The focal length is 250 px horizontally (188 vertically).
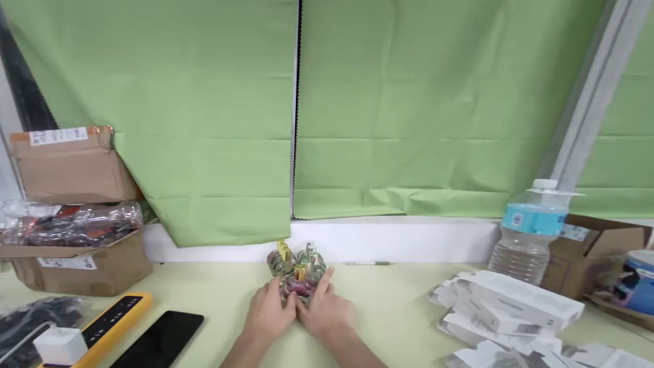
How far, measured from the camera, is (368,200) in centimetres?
77.2

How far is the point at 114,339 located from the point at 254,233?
0.351m

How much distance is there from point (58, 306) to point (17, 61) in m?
0.701

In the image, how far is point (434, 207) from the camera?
2.698 ft

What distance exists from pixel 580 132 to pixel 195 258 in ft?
3.519

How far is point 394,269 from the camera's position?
679 mm

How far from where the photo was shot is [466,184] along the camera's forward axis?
825mm

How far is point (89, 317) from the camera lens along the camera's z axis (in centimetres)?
37.0

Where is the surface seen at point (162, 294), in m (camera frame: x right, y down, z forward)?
(-0.347, 0.310, 0.466)

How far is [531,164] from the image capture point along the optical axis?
2.751 feet

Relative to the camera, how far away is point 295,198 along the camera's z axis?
0.717 m

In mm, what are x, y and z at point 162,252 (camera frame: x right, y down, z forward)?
(-442, 245, 601)

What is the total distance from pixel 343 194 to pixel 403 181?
172 millimetres

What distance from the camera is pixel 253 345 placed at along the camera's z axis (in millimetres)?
323

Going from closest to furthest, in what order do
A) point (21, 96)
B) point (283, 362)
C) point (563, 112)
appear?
point (283, 362), point (21, 96), point (563, 112)

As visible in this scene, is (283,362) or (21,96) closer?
(283,362)

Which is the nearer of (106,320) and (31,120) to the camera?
(106,320)

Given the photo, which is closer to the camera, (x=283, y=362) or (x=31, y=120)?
(x=283, y=362)

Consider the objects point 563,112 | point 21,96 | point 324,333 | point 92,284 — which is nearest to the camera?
point 324,333

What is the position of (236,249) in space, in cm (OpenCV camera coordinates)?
(-25.9, 25.1, 68.2)

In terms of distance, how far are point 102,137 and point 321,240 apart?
0.588 metres

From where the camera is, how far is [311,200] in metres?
0.736

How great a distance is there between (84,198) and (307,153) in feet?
1.768
